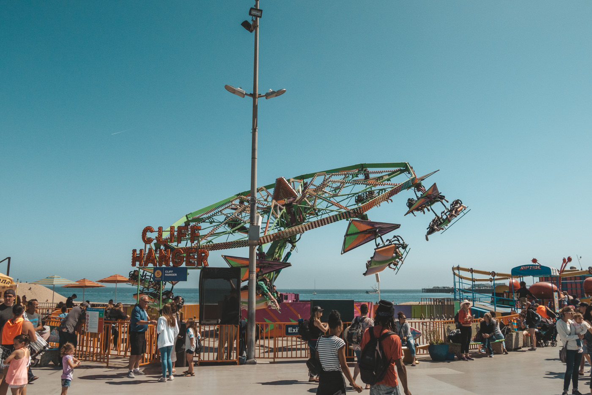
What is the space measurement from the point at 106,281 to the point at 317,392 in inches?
1013

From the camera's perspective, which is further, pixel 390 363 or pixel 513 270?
pixel 513 270

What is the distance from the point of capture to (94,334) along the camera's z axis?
492 inches

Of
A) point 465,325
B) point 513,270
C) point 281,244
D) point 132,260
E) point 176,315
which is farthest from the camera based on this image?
point 513,270

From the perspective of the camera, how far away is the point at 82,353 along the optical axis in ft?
41.1

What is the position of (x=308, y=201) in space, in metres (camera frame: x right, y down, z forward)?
(0.65, 0.18, 21.22)

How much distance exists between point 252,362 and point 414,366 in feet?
15.0

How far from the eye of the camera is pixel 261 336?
18656mm

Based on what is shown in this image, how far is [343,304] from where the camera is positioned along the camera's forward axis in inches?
512

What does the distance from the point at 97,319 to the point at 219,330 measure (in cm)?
335

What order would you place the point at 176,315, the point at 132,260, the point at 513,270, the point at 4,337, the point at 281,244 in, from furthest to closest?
the point at 513,270
the point at 281,244
the point at 132,260
the point at 176,315
the point at 4,337

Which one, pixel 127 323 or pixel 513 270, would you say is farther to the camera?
pixel 513 270

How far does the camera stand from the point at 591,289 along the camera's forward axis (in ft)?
85.6

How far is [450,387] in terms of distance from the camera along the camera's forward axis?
9.16 metres

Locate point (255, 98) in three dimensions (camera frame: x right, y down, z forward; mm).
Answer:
(-1329, -3215, 13742)

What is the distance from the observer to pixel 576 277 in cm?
3089

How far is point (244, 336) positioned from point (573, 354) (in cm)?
858

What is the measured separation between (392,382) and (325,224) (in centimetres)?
1418

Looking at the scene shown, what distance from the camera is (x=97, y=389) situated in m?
8.94

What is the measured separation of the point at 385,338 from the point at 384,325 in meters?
0.17

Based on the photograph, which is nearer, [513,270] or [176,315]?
[176,315]

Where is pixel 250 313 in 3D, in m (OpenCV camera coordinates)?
(-1.34, 3.38, 12.34)

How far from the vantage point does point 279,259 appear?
21.2m
